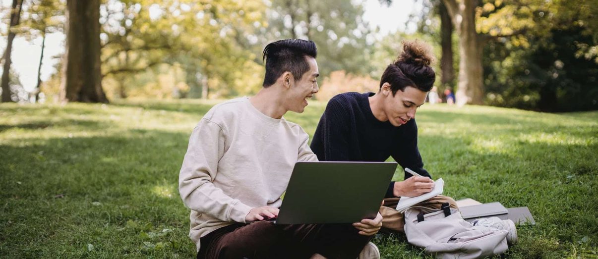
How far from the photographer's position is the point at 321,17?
35312 mm

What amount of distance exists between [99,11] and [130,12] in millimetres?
8983

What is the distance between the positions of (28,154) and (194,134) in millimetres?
5282

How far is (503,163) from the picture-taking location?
5.32 m

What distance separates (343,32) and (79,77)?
2552cm

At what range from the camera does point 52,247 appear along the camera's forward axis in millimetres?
3455

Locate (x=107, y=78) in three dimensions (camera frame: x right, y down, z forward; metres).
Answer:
(-13.98, -3.69, 32.44)

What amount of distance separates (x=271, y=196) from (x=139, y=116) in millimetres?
9157

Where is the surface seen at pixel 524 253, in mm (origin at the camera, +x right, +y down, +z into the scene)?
(1640, 900, 3229)

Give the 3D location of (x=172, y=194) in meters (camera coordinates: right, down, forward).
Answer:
(-1.41, 0.72, 4.96)

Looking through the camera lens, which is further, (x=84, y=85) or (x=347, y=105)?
(x=84, y=85)

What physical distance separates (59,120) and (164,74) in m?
34.5

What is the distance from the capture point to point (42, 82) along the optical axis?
3256 centimetres

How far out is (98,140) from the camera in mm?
7840

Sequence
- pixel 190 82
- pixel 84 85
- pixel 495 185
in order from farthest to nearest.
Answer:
pixel 190 82 > pixel 84 85 > pixel 495 185

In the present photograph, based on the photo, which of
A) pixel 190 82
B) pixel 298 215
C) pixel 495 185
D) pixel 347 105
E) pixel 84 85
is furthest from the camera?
pixel 190 82

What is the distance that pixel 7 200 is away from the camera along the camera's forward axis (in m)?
4.48

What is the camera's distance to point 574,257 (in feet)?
10.1

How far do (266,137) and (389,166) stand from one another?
781 mm

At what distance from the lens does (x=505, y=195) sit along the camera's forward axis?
4383 mm

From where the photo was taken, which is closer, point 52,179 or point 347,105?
point 347,105

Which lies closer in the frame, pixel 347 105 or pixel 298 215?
pixel 298 215

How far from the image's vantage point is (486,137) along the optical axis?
696 cm
